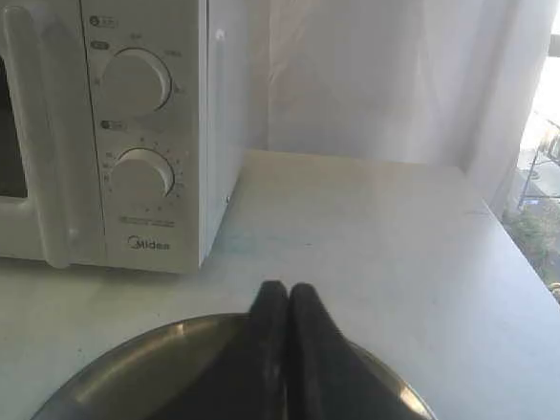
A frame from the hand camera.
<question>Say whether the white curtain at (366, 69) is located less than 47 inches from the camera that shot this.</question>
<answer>yep</answer>
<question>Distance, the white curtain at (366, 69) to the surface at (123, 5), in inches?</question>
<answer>around 19.0 inches</answer>
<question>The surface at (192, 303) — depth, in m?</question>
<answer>around 0.409 meters</answer>
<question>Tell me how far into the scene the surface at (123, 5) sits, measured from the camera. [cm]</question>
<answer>around 31.2 centimeters</answer>
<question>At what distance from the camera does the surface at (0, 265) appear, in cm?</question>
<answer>around 44.6 centimeters</answer>
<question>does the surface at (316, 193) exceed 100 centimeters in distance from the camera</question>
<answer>nope</answer>
